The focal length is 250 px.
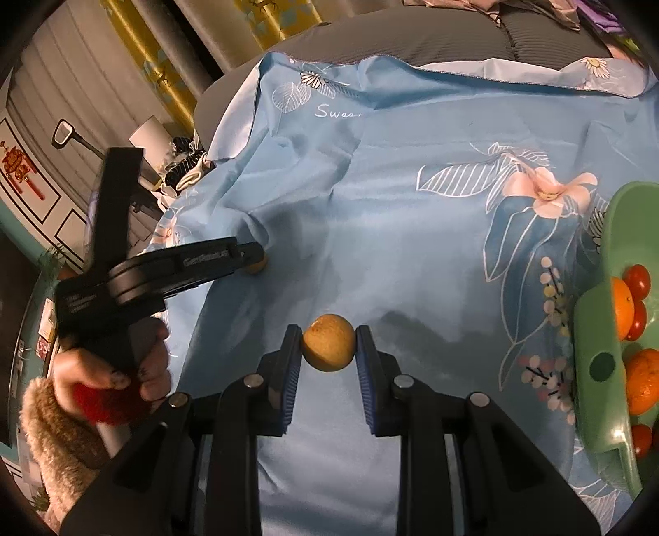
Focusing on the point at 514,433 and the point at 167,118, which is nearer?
the point at 514,433

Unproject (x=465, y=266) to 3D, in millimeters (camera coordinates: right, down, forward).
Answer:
(101, -2, 172)

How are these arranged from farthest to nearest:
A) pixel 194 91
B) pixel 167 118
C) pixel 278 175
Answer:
pixel 167 118, pixel 194 91, pixel 278 175

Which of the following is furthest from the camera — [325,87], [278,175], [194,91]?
[194,91]

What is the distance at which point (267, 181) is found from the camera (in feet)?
1.18

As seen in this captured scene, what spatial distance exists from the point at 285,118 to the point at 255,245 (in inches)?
12.86

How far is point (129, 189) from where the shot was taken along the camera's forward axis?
104mm

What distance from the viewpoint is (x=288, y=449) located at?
0.473 feet

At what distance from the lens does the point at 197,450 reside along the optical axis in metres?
0.06

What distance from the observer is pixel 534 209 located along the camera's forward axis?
129 mm

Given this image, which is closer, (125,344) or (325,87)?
(125,344)

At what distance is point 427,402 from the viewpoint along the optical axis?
6.7 centimetres

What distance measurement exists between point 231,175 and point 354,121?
235 mm

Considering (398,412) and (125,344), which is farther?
(125,344)

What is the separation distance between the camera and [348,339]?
4.43 inches

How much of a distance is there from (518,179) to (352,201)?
0.502ft

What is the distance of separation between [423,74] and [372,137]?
0.577 ft

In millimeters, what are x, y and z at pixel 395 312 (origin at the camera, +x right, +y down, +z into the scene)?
(47, 31, 178)

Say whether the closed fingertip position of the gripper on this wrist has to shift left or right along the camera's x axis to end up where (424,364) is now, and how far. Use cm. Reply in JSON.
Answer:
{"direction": "right", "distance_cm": 5.9}

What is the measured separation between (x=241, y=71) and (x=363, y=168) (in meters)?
0.48

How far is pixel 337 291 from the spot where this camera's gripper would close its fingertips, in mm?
81

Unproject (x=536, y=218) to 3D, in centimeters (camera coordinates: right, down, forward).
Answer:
(13.8, -3.4, 12.6)

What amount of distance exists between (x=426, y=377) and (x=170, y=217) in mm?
553

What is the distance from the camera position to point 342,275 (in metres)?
0.21

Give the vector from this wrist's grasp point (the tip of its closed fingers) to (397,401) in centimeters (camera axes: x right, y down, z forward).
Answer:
(2.1, 0.7, -5.6)

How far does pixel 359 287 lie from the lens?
20.2cm

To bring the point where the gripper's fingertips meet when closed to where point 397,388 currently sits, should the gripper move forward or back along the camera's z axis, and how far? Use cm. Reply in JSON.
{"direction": "back", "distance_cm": 5.4}
